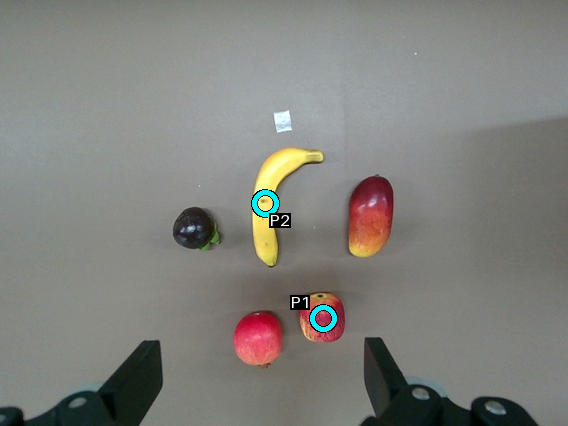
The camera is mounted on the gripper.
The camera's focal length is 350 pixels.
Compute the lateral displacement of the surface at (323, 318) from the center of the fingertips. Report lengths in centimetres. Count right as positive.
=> +6.3
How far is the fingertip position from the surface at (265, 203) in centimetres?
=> 35.0
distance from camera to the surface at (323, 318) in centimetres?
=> 50.3
